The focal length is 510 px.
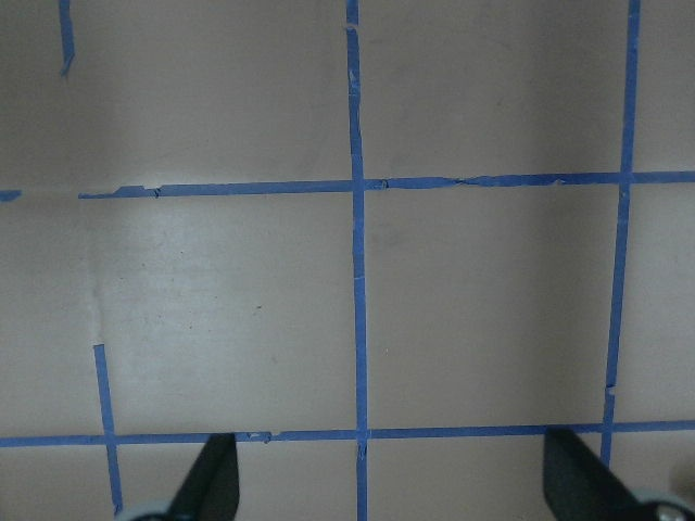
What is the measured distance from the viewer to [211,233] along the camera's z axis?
45.8 centimetres

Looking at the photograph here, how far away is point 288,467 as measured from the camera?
1.638 ft

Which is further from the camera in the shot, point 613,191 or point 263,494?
point 263,494

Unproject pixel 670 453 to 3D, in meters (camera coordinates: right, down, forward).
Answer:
(0.317, 0.190, 0.495)

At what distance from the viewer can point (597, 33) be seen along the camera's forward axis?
16.84 inches

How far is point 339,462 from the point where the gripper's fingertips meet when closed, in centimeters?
36.7

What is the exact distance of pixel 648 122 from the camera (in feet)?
1.444

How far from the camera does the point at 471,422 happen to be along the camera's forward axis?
49.1 centimetres

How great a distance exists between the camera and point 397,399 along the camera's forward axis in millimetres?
486

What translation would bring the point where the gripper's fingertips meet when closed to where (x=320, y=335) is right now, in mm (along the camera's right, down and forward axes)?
(-39, 13, 315)

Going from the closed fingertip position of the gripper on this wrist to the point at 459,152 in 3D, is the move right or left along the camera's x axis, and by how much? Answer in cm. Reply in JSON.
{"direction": "right", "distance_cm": 8.5}

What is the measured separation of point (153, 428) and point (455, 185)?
369 millimetres

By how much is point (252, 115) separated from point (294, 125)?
0.124ft

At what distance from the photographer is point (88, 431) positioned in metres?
0.492

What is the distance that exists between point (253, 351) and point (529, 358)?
26.1cm

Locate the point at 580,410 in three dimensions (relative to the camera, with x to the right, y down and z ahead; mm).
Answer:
(223, 145, 488)

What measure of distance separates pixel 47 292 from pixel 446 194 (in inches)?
14.90

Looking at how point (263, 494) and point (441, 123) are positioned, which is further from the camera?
point (263, 494)

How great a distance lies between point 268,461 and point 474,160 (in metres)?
0.348

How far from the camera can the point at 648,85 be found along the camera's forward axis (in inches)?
17.13

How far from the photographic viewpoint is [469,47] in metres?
0.430

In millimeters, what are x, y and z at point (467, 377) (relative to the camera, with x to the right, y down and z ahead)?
(112, 111, 482)

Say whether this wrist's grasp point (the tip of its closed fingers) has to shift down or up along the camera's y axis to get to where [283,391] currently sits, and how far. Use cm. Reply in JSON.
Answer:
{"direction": "down", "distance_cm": 6.8}

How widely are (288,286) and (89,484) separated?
0.942ft

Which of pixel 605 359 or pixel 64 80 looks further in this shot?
pixel 605 359
